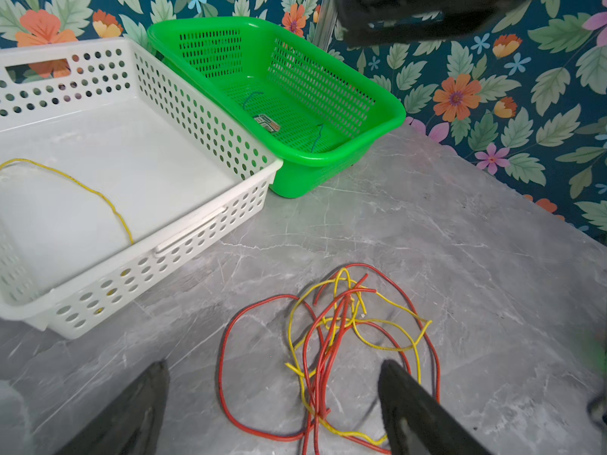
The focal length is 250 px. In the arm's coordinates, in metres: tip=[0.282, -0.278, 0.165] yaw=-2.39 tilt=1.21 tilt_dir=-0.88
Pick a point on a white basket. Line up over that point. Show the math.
White basket: at (117, 124)
Going straight down, the gripper lands at: (247, 428)
Offset right in the image ~ -0.233 m
Offset up in the image ~ 0.353 m
Image right, in the arm's axes = (cos(yaw), sin(yaw)) = (cos(-2.39), sin(-2.39)) = (-0.731, -0.683)
Image up, in the arm's axes = (-sin(yaw), cos(yaw)) = (0.683, -0.731)
Move = offset right * image right + offset up * image up = -0.233 * (-0.731, -0.683) + 0.353 * (0.683, -0.731) = (0.411, -0.099) m
Goal = tip + move = (0.282, -0.278) + (0.411, -0.099) = (0.693, -0.377) m
Distance to move = sqrt(0.411**2 + (-0.099)**2) = 0.423 m
Lined up to begin with (within 0.02 m)? 0.423 >= 0.02, so no
